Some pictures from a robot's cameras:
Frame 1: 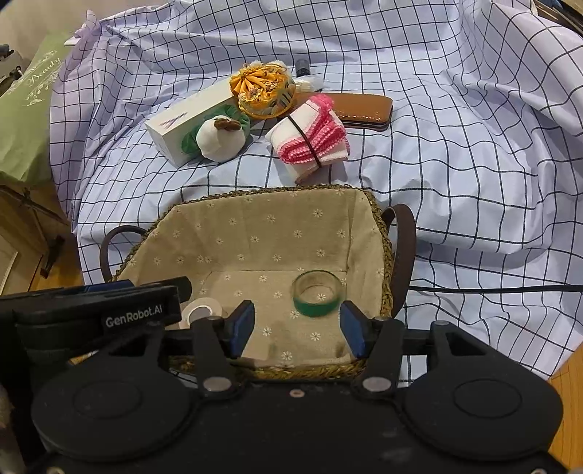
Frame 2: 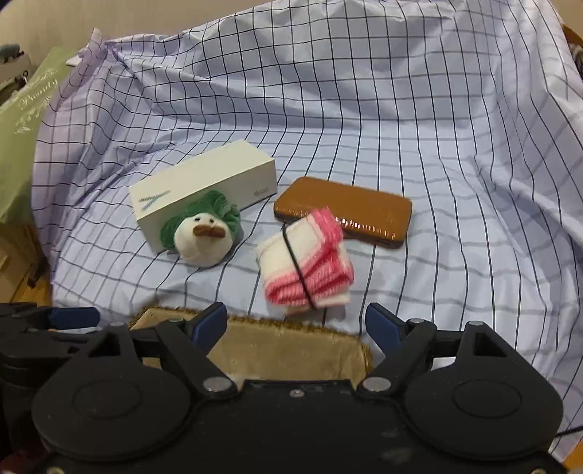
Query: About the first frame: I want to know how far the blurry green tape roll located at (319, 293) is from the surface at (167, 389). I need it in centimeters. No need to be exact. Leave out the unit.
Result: 22
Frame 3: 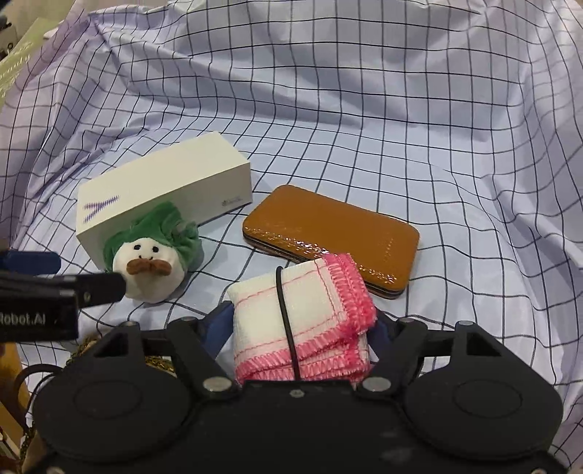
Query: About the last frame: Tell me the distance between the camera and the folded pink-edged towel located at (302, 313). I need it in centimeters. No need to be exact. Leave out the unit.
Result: 12
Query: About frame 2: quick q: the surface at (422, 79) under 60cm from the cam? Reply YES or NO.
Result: YES
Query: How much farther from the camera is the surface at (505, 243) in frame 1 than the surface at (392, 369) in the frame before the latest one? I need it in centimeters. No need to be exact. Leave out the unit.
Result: 16
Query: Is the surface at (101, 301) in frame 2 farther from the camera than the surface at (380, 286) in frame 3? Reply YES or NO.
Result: YES
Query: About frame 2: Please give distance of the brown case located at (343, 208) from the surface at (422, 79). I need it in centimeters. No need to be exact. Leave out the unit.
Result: 31
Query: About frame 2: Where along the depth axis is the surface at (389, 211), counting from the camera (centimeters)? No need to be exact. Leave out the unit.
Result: 29
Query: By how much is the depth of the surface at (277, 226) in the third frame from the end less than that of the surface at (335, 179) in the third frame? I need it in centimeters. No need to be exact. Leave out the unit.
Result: 5
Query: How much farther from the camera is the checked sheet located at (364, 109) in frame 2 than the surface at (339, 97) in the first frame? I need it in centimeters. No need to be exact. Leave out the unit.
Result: 13
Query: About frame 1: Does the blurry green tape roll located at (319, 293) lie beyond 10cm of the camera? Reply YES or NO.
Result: YES
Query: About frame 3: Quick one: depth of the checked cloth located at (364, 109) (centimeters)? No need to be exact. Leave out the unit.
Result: 38
